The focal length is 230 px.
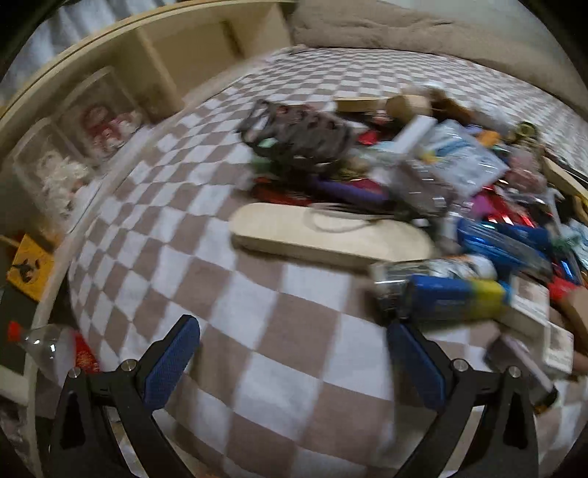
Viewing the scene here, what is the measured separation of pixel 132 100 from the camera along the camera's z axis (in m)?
0.318

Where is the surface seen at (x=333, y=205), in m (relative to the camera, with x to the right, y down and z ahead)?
(0.028, -0.032, 0.145)

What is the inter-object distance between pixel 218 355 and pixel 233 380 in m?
0.018

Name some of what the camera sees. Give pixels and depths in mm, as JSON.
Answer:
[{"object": "checked blanket", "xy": [220, 293], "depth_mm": 137}, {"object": "silver tube", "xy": [426, 271], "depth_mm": 97}]

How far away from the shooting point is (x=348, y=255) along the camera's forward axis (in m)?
0.121

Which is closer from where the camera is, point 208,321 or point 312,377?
point 312,377

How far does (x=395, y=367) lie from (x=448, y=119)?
232 mm

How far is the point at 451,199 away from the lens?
106 mm

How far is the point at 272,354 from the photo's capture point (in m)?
0.110

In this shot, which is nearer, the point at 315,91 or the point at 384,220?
the point at 384,220

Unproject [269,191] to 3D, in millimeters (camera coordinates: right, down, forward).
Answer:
(-17, -48, 174)

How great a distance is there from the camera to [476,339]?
86 mm

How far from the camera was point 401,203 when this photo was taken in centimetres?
12.0

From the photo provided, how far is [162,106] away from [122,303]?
0.433m

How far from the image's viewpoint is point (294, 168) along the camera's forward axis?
0.162 metres

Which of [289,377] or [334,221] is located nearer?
[289,377]

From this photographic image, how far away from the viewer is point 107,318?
0.153 metres

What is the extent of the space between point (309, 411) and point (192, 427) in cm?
7.1
